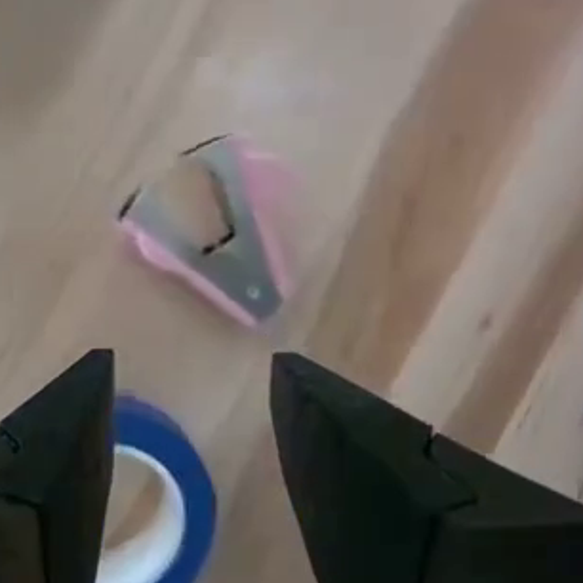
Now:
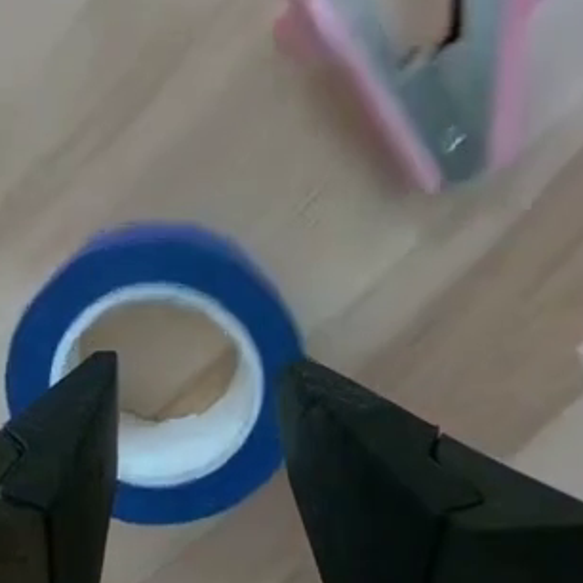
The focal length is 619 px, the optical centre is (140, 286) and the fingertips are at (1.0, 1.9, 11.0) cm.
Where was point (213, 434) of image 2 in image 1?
[149, 556]
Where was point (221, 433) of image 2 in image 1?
[157, 553]
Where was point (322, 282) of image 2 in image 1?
[202, 408]
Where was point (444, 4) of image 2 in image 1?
[219, 217]
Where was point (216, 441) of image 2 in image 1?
[152, 561]
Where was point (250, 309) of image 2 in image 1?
[156, 447]
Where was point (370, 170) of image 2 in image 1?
[209, 324]
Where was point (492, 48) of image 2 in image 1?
[256, 233]
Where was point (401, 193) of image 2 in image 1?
[233, 334]
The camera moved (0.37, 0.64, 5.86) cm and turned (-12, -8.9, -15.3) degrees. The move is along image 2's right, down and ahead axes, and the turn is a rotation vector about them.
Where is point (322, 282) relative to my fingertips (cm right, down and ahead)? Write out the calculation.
Match in image 1: (202, 408)
Lens distortion: small
Without the rotation = (202, 408) rotated by (12, 8.9, 15.3) degrees = (280, 304)
Disparity in x = 280 − 322 = -42 px
Pixels from centre = 280 − 140 = 140 px
Depth = (focal length × move right − pixels from centre × move ahead) / disparity = (619 × 0.37 − 140 × 5.86) / (-42) = (229.03 − 820.4) / (-42) = -591.37 / (-42) = 14.1 cm
Right of the camera = (x − centre x) × depth / focal length = (322 − 140) × 14.1 / 619 = 4.1 cm
Down from the camera = (y − centre y) × depth / focal length = (282 − 286) × 14.1 / 619 = -0.1 cm
Offset = (right, down, depth) − fingertips = (4.1, -0.1, 14.1) − (1.0, 1.9, 11.0) = (3.1, -2.0, 3.1) cm
Would the fingertips close on that exact spot? no
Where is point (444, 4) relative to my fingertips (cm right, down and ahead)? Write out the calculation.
Match in image 1: (219, 217)
Lens distortion: small
Without the rotation = (219, 217) rotated by (12, 8.9, 15.3) degrees = (360, 116)
Disparity in y = 116 − 4 = 112 px
Pixels from centre = 116 − 286 = -170 px
Depth = (focal length × move down − pixels from centre × move ahead) / disparity = (619 × 0.64 − (-170) × 5.86) / 112 = (396.16 − (-996.2)) / 112 = 1392.36 / 112 = 12.4 cm
Right of the camera = (x − centre x) × depth / focal length = (444 − 140) × 12.4 / 619 = 6.1 cm
Down from the camera = (y − centre y) × depth / focal length = (4 − 286) × 12.4 / 619 = -5.6 cm
Offset = (right, down, depth) − fingertips = (6.1, -5.6, 12.4) − (1.0, 1.9, 11.0) = (5.1, -7.5, 1.4) cm
Would the fingertips close on that exact spot? no
